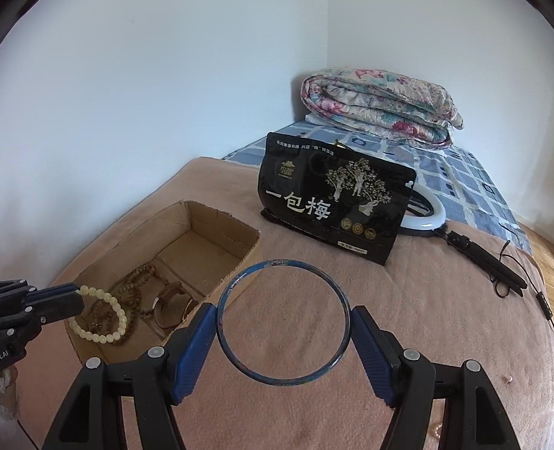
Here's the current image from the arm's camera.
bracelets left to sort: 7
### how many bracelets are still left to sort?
7 bracelets

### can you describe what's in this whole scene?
black gripper parts reach in over a brownish surface, with an open cardboard box holding beaded strings on the left. a black bag with white chinese characters stands in the middle, near a white curved object and a black cable. behind them there's a folded floral quilt on blue patterned bedding, against pale walls.

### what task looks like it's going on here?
a gripper seems to be moving a string of pale beads into or out of a cardboard box.

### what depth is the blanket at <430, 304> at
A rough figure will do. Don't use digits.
two hundred sixty millimetres

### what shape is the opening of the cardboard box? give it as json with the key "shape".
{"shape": "rectangular"}

